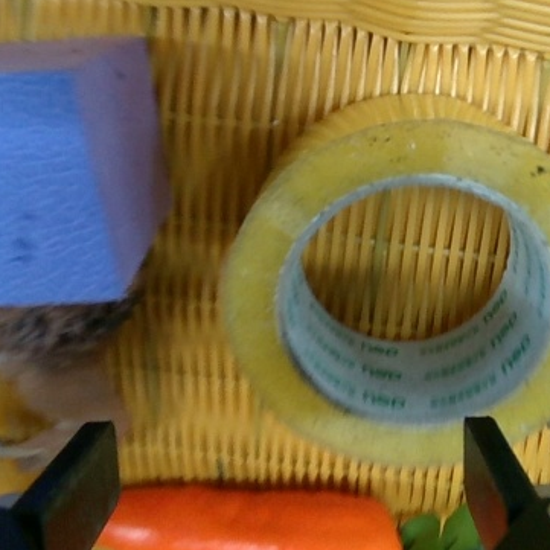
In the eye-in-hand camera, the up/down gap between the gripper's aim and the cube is 2.9 in up.
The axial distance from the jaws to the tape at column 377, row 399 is 0.9 in.
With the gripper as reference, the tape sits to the right.
